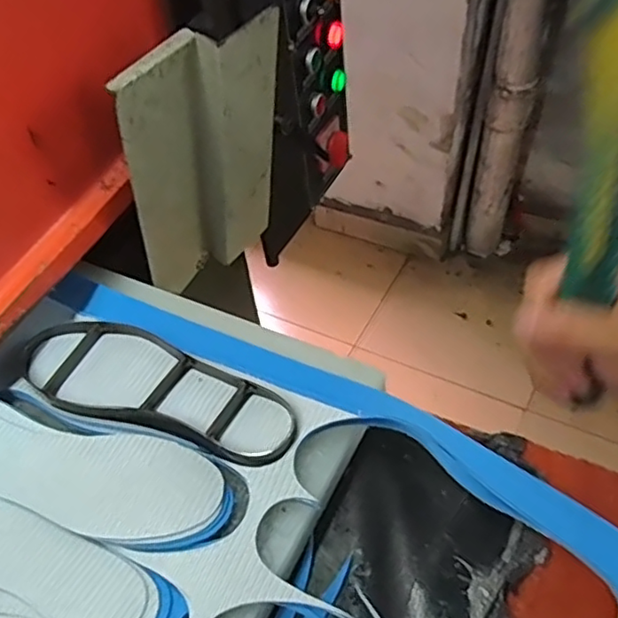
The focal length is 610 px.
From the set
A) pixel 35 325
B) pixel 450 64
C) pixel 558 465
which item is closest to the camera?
pixel 558 465

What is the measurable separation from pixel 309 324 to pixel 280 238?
3.580 feet

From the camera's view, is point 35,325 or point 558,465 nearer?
point 558,465

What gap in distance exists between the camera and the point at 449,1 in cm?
145.6

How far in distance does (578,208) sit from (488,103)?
1.464 feet

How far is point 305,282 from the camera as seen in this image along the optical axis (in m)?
2.016

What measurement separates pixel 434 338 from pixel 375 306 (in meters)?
0.215

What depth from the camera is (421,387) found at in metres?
1.766

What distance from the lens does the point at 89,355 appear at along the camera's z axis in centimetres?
55.5

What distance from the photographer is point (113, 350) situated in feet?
1.834

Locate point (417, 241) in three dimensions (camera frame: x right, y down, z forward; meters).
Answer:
(0.339, -0.209, 1.999)

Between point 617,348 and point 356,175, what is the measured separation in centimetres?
160.6

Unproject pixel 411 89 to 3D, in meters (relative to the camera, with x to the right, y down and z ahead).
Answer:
(0.257, -0.553, 1.634)

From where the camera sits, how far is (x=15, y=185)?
0.510m

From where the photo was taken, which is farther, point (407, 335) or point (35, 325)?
point (407, 335)

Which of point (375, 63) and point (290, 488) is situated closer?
point (290, 488)

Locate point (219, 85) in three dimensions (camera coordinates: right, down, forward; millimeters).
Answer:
(-81, -196, 552)

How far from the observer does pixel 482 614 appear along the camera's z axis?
42.6 centimetres

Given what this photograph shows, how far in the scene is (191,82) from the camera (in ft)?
1.792

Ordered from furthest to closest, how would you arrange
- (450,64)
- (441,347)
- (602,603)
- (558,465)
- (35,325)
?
(441,347)
(450,64)
(35,325)
(558,465)
(602,603)

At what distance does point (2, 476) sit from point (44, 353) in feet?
0.425

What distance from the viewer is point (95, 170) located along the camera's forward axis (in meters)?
0.585

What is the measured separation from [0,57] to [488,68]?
4.397ft
